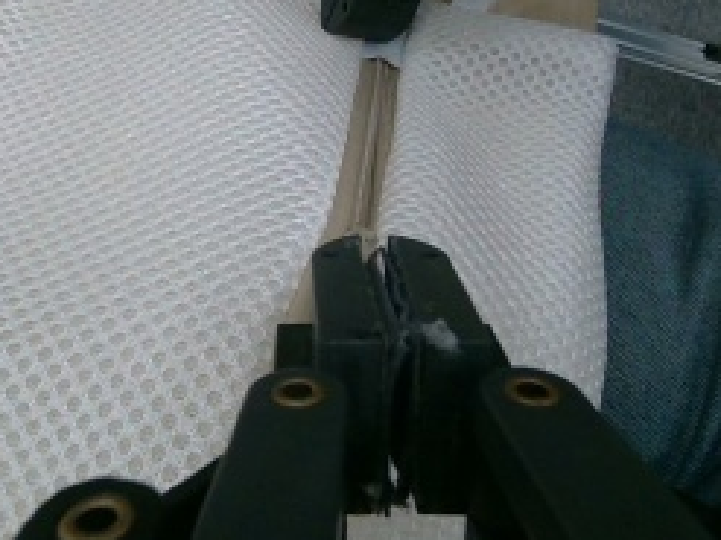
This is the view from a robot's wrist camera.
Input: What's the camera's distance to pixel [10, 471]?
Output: 13.0 centimetres
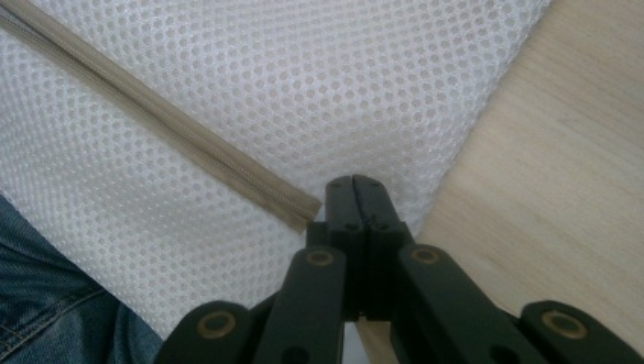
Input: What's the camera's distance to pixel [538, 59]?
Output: 10.6 centimetres
